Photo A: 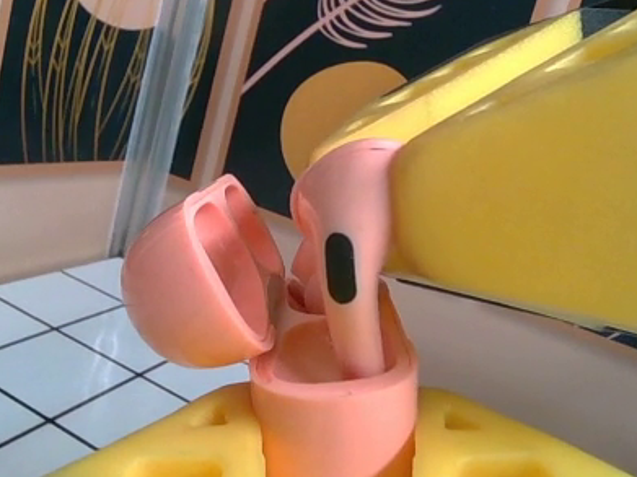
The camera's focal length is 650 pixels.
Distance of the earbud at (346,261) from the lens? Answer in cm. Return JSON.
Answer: {"estimate_cm": 7.5}
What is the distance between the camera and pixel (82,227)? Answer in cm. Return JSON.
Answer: {"estimate_cm": 79.6}
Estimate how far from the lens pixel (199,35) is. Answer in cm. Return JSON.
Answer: {"estimate_cm": 79.3}
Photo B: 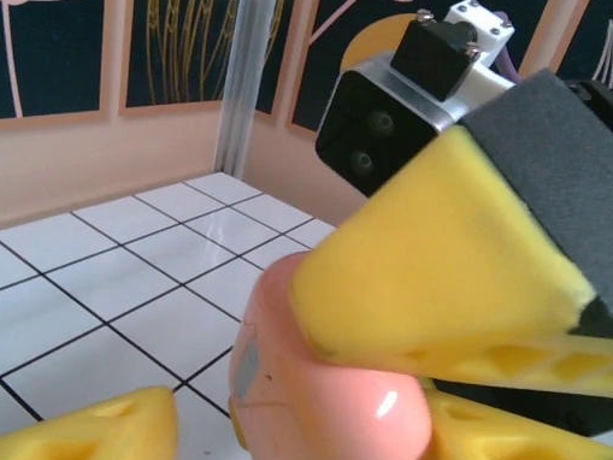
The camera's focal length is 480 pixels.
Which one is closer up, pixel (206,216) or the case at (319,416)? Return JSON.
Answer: {"estimate": "case at (319,416)"}
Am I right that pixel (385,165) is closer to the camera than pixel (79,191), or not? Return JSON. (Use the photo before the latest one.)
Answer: {"estimate": true}
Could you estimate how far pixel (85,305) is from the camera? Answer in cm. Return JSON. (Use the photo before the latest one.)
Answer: {"estimate_cm": 66.0}
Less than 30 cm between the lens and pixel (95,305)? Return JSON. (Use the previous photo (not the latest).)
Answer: {"estimate": false}
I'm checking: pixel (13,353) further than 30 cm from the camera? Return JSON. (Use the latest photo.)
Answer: {"estimate": true}
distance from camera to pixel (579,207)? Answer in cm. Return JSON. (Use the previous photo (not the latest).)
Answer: {"estimate_cm": 6.5}
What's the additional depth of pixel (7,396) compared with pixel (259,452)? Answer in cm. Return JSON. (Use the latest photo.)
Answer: {"estimate_cm": 24.5}
